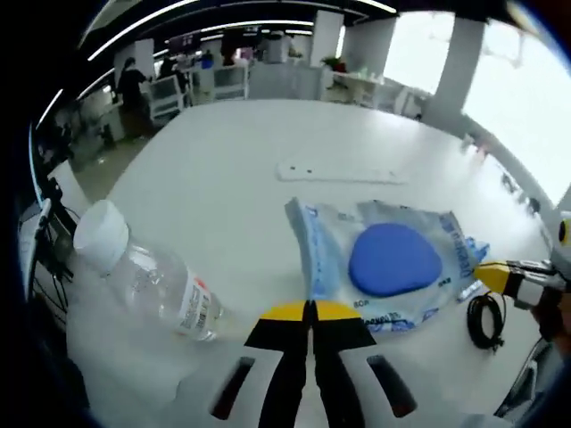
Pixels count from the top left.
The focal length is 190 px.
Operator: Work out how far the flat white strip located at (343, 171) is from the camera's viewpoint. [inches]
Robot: Around 15.2 inches.
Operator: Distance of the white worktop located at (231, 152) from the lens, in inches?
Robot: Around 15.7 inches.
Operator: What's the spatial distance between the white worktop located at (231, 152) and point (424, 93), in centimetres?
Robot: Around 335.2 centimetres.
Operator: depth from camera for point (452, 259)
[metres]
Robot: Around 0.164 metres.
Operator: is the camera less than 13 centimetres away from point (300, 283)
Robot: No.
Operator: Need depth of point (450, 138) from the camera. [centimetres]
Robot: Around 81.4 centimetres.
